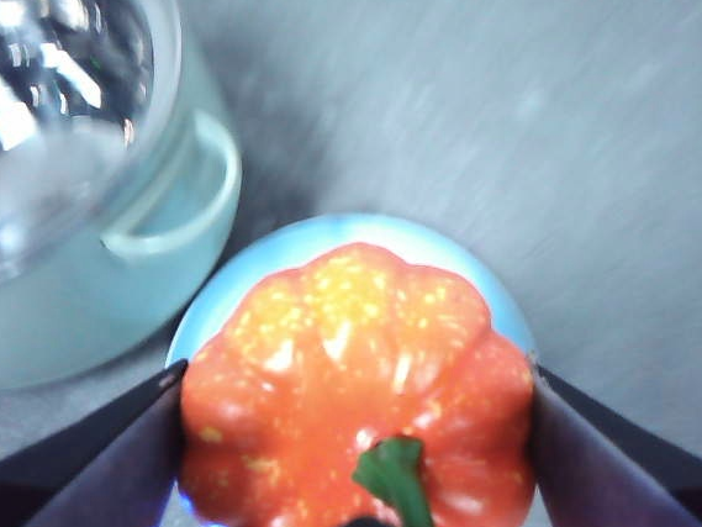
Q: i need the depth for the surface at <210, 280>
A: 32.6 cm
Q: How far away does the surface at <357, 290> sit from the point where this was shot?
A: 12.7 cm
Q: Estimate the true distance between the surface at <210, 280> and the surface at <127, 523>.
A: 22.3 cm
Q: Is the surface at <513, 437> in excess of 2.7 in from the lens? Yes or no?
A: Yes
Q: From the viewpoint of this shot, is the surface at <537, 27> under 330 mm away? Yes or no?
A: No
